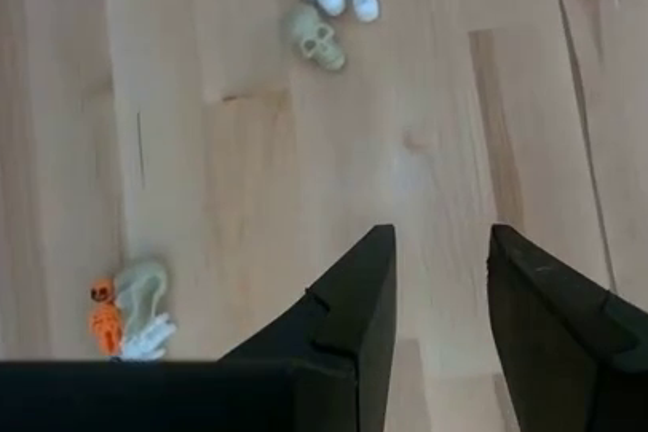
Q1. The small skull @ x=318, y=40: still ahead of the fingertips after they advance 200 millimetres in the direction they face? True or false?
A1. False.

Q2. Self-check: in my camera frame, up or down to aim at the small skull @ x=318, y=40?
A2. Up.

Q3. How far is the small skull @ x=318, y=40 laterally from where the fingertips are? Use millimetres.
A3. Left 49 millimetres.

